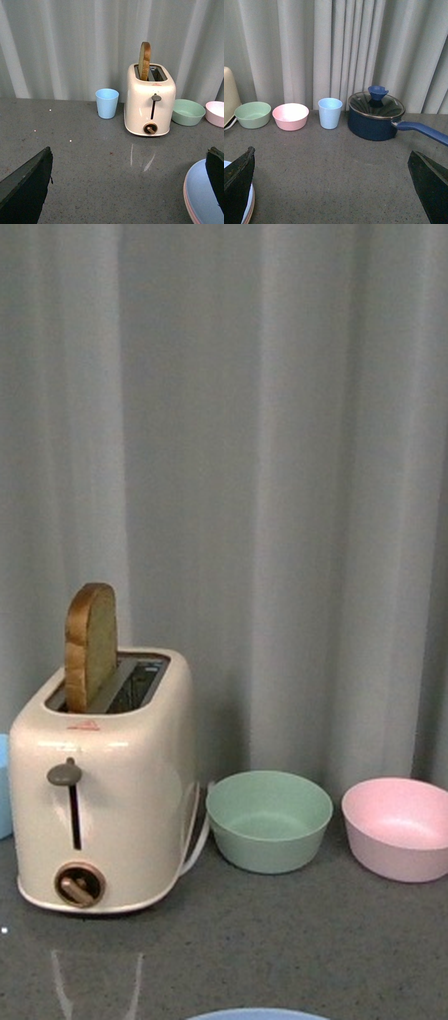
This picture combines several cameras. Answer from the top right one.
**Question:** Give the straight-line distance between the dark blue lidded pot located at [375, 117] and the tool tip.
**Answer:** ~0.429 meters

